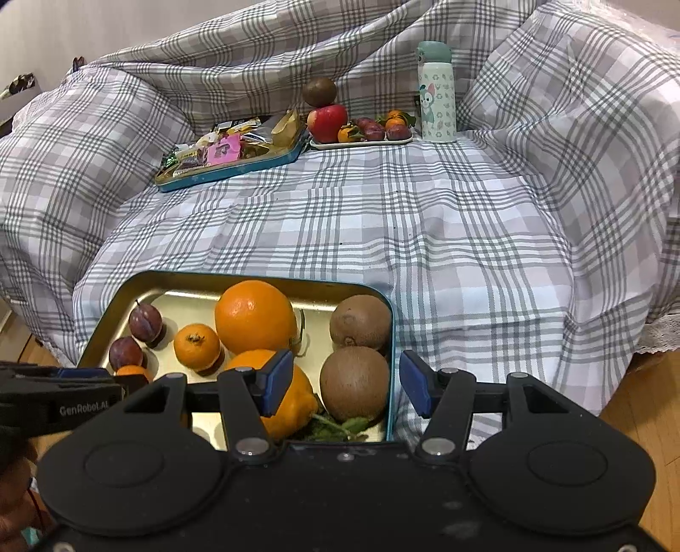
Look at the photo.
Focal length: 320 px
In the photo, does the bottle lie right or left of the apple? -> right
The apple is fixed in place. Closer to the camera or farther from it: which way does the kiwi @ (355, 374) have to go to reach it? -> farther
Is the kiwi narrow enough to fit in a gripper that opens to 2.2cm? -> no
Toward the bottle: does the kiwi go closer to the camera or farther from the camera? -> farther
